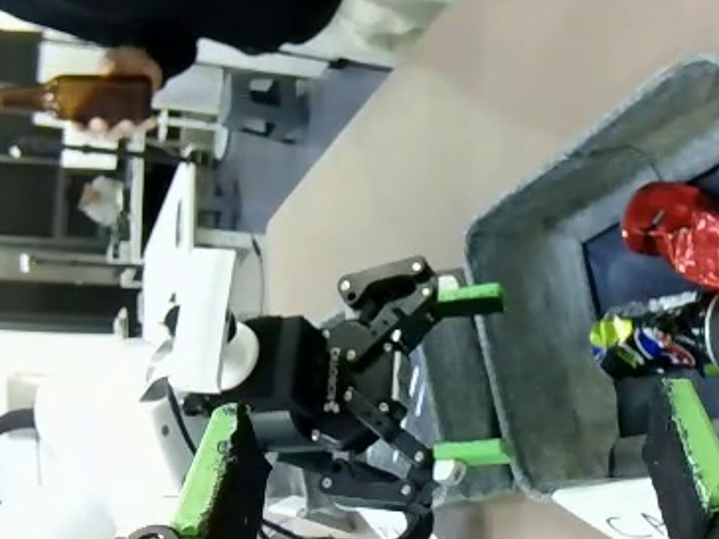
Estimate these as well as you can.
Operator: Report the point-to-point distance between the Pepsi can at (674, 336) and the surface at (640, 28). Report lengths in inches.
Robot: 10.0 inches.
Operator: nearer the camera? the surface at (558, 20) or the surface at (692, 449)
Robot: The surface at (692, 449).
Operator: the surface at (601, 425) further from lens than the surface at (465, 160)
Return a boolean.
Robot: False
